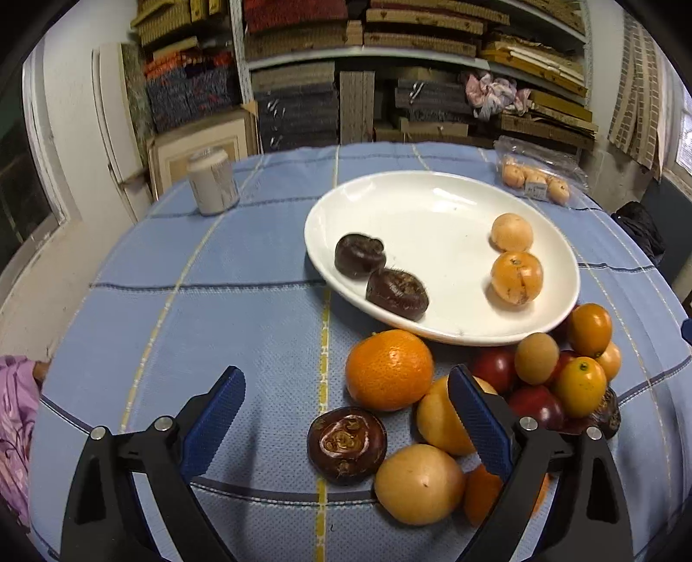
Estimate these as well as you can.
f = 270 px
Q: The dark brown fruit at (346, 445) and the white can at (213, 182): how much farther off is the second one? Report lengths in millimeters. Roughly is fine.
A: 184
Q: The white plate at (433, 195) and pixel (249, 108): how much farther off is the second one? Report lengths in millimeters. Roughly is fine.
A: 637
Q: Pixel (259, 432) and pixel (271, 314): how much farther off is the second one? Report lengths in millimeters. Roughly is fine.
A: 64
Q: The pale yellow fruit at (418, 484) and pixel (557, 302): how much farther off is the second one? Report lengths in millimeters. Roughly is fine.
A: 69
